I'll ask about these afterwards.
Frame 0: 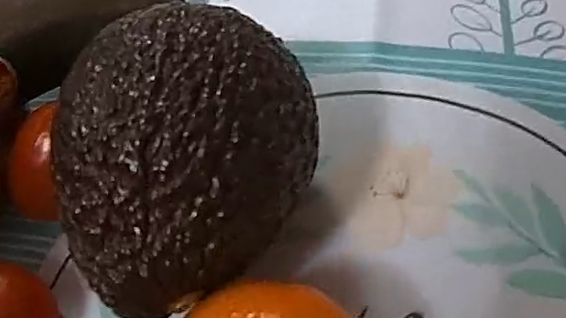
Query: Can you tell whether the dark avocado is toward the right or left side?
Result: left
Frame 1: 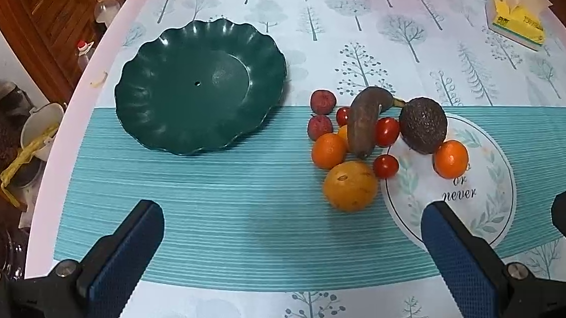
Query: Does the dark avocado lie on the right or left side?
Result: right
